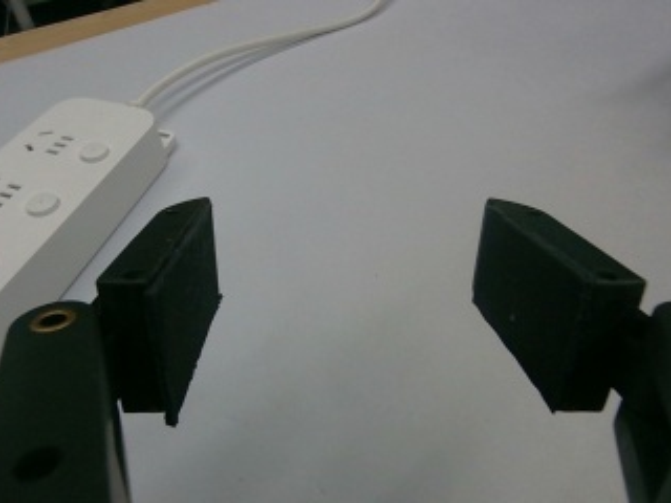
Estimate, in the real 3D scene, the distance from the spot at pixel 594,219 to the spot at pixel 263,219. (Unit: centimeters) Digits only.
19
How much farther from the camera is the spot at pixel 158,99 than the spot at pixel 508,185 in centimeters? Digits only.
5
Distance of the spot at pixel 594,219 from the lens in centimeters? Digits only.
27
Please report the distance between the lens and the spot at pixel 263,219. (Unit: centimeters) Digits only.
26
